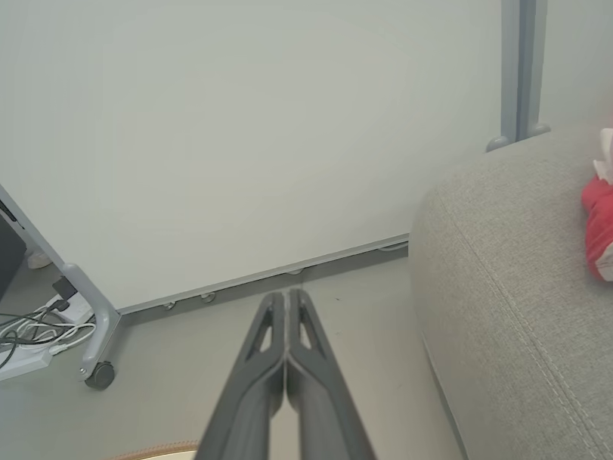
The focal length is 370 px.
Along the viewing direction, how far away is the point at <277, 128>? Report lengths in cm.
70.0

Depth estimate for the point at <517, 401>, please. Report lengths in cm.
26.1

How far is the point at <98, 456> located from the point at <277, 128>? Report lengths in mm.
714

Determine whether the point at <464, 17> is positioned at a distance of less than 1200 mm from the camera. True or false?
True

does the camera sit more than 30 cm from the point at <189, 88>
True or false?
True

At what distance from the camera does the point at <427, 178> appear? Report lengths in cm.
77.6

